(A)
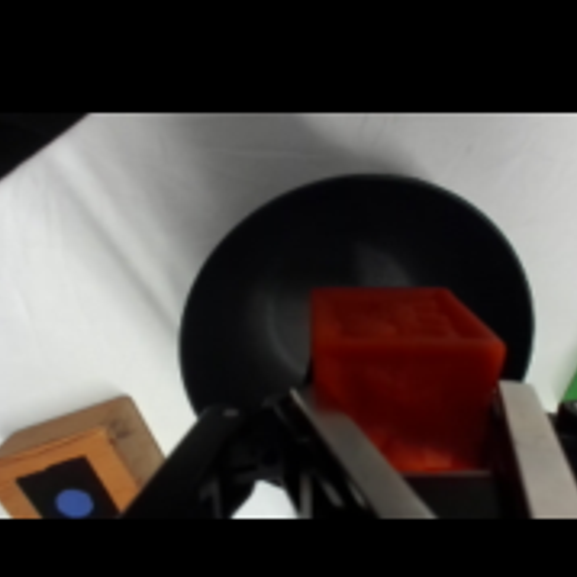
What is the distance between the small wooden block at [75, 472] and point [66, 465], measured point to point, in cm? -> 0.7 cm
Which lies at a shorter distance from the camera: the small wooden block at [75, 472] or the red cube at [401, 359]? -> the red cube
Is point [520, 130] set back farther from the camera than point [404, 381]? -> yes
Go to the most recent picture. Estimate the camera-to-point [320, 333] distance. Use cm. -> 11.0 cm
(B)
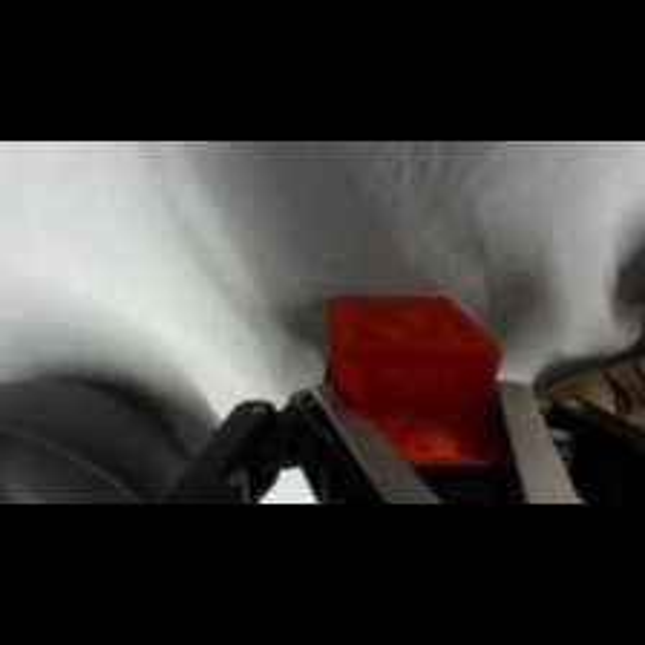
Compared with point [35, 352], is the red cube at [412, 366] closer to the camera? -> yes
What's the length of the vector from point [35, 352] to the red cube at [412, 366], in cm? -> 18.8 cm
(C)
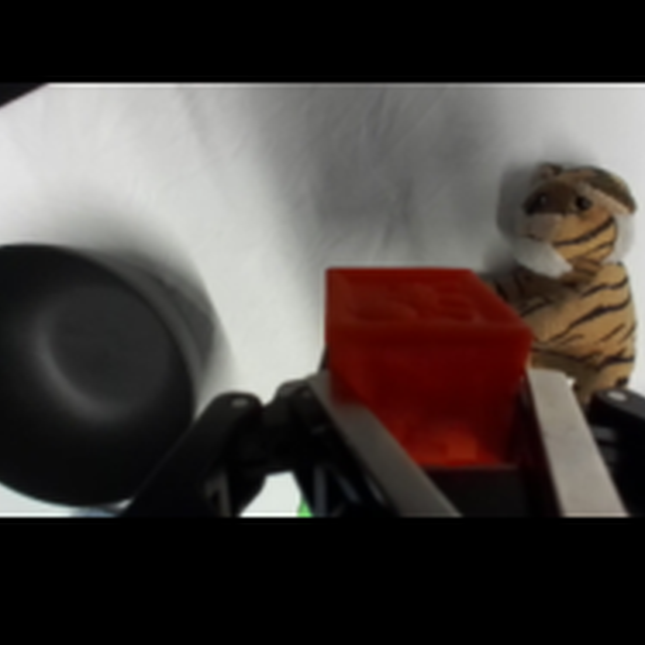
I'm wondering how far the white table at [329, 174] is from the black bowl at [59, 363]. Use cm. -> 23.7 cm
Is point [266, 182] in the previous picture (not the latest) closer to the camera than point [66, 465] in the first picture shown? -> yes
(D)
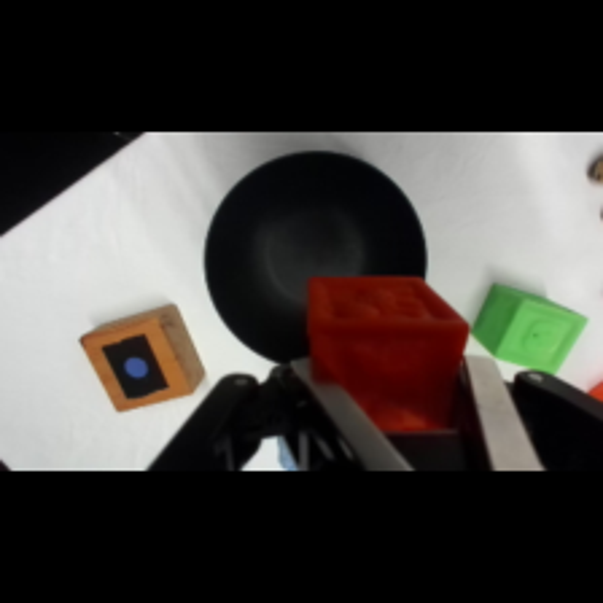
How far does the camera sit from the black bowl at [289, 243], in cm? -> 31.0 cm
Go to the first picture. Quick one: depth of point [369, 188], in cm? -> 17.6 cm
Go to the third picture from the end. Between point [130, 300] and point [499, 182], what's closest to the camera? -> point [499, 182]
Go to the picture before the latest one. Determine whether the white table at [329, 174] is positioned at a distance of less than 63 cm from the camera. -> yes
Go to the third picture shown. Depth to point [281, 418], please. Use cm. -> 11.4 cm
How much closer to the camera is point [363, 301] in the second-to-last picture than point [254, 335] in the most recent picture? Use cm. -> 16.6 cm
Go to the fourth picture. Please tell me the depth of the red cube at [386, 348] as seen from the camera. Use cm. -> 10.6 cm
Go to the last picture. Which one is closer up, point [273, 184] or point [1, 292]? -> point [273, 184]
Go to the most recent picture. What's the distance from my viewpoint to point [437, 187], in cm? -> 28.9 cm
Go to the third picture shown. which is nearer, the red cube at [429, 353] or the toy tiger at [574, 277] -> the red cube
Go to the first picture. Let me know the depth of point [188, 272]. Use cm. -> 24.0 cm
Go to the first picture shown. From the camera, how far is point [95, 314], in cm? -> 24.7 cm
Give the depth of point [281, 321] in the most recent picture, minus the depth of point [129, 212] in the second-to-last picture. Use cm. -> 4.3 cm
